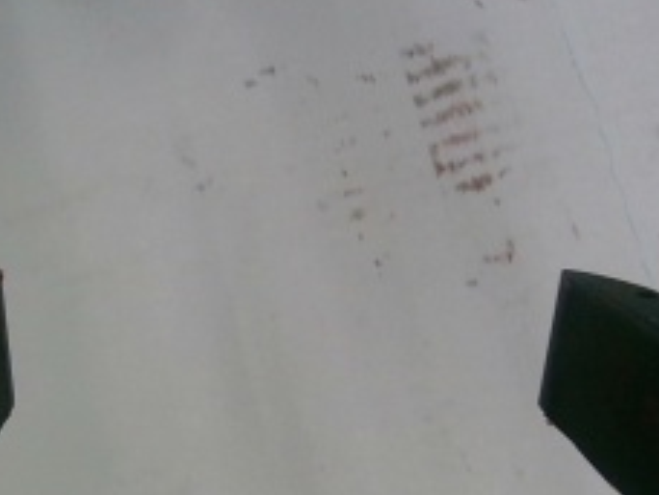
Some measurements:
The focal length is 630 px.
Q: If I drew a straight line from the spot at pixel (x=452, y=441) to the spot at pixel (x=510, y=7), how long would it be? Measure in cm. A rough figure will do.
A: 20 centimetres
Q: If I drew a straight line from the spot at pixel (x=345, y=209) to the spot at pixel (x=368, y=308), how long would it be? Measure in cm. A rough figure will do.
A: 4 centimetres
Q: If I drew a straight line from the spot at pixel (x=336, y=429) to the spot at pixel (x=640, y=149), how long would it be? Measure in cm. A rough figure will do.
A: 19 centimetres
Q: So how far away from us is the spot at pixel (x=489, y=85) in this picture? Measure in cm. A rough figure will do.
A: 30 centimetres
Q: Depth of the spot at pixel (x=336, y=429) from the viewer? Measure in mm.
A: 266 millimetres
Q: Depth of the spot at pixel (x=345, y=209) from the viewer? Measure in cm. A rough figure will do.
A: 28 centimetres
